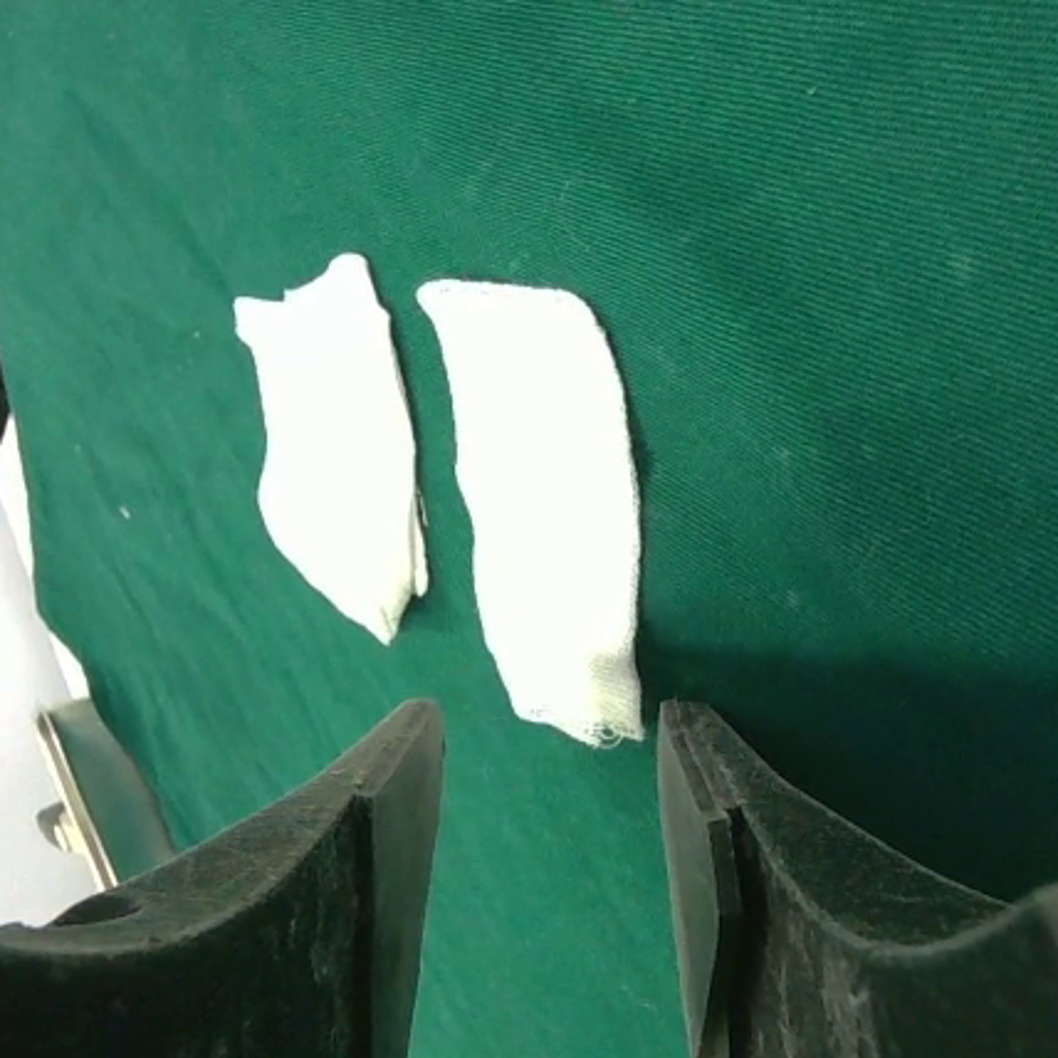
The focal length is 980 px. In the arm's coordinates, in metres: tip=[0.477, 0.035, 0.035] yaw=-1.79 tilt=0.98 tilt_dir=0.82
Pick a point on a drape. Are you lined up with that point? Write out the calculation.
Drape: pixel (987, 322)
Spot straight below the gripper: (611, 691)
Gap right in the picture ≈ 0.054 m
Gap up in the picture ≈ 0.065 m
Picture right, in the arm's axes = (cos(yaw), sin(yaw)) = (cos(-1.79), sin(-1.79)) = (-0.217, -0.976)
Picture up, in the arm's axes = (-sin(yaw), cos(yaw)) = (0.976, -0.217)
Move = gap right * picture right + gap up * picture up = 0.054 * (-0.217, -0.976) + 0.065 * (0.976, -0.217) = (0.052, -0.067) m
Target = tip + move = (0.477, 0.035) + (0.052, -0.067) = (0.529, -0.032) m
Length of the move = sqrt(0.052^2 + (-0.067)^2) = 0.085 m
Lined up (within 0.02 m)? 0.085 >= 0.02, so no
